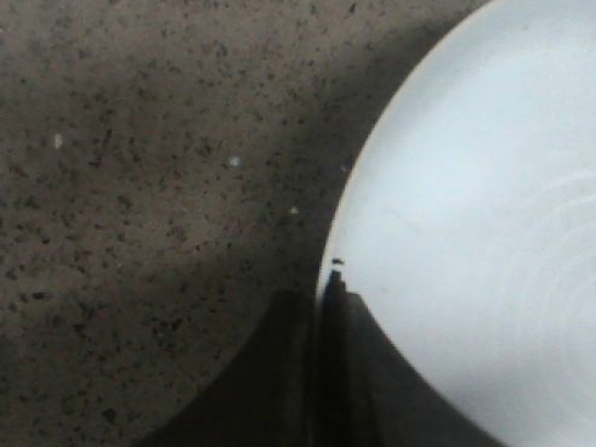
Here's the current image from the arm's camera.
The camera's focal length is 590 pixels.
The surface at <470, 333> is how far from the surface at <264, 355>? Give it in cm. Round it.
9 centimetres
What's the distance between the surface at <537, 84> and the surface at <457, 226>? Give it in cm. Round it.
5 centimetres
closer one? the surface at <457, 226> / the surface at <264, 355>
The surface at <264, 355>
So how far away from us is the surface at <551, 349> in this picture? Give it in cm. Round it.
17 centimetres
